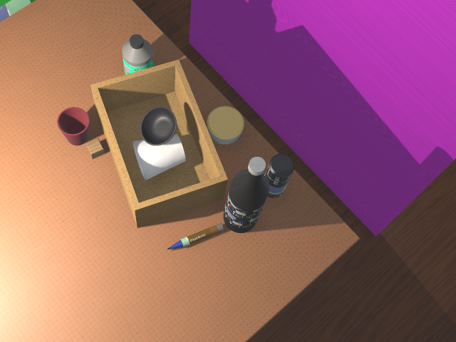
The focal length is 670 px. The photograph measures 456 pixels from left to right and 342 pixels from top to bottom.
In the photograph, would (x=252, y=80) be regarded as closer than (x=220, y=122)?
No

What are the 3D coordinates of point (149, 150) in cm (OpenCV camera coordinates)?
(-16.5, -4.3, 141.7)

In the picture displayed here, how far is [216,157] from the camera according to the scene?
1.390 m

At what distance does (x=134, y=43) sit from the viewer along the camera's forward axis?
1.455m

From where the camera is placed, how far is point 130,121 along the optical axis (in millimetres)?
1533

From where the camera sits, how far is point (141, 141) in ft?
4.707

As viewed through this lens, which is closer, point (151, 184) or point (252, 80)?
point (151, 184)

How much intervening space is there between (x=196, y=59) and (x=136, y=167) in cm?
105.1

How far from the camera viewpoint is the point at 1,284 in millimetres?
1374

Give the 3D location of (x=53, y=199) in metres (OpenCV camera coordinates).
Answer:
(-0.380, 0.061, 1.451)

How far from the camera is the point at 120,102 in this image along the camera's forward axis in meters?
1.520

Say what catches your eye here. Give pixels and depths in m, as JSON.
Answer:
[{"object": "bottle", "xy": [137, 54], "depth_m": 1.474}]

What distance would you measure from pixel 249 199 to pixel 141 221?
0.267 m

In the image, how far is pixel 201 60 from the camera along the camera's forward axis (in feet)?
8.069

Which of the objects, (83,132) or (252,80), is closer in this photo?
(83,132)

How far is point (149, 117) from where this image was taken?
144.2 cm

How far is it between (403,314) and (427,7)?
113.3cm

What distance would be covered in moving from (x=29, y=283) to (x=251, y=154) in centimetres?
55.7
